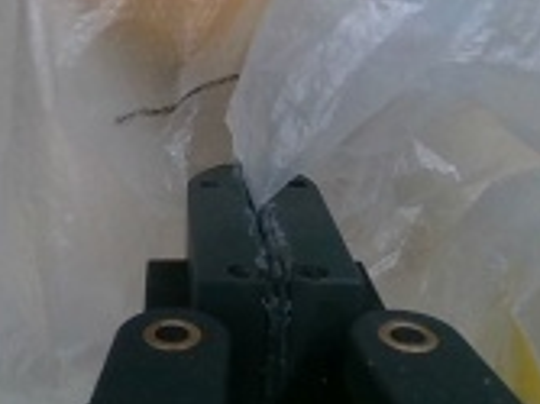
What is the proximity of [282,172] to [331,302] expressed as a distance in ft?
0.20

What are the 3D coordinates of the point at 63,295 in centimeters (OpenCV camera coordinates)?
(-5.3, 2.4, 17.5)

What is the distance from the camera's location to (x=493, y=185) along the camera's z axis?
0.18m

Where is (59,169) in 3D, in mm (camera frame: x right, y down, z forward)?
(-54, -8, 176)

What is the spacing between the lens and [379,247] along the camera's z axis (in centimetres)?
17.4

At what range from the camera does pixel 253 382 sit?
85mm

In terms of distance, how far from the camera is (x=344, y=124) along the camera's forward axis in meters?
0.17

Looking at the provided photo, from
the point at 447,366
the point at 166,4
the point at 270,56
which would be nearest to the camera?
the point at 447,366

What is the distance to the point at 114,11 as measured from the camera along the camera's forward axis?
0.18 meters

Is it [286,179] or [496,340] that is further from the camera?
[496,340]

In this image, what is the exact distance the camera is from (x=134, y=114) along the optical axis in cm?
17.9

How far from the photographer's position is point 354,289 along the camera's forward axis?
0.279 ft

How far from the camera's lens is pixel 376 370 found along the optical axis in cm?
7.2

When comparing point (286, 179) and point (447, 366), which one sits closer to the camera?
point (447, 366)

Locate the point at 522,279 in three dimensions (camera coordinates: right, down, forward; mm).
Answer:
(59, 18, 174)

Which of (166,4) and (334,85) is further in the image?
(166,4)

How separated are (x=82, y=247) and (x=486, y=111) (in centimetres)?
10.7

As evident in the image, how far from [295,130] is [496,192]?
0.177ft

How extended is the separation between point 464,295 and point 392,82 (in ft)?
0.18

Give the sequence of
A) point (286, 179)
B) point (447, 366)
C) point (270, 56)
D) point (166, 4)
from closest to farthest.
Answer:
point (447, 366)
point (286, 179)
point (270, 56)
point (166, 4)

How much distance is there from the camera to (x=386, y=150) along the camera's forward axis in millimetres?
176

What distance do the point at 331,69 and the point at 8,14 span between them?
0.293 ft
